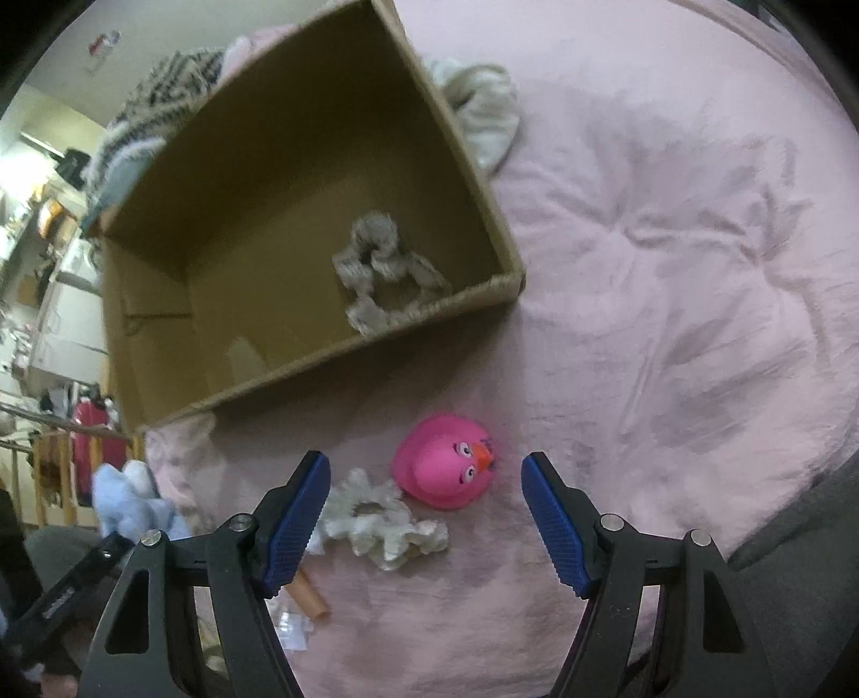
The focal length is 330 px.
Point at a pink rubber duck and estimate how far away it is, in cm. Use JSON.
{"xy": [443, 467], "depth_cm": 12.6}
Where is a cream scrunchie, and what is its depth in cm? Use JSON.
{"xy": [381, 524], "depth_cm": 14.8}
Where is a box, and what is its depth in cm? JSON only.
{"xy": [505, 237], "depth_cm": 9.0}
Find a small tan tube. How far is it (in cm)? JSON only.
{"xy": [312, 594], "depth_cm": 16.7}
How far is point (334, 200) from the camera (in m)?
0.205
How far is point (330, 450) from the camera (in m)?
0.196
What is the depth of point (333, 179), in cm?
20.3
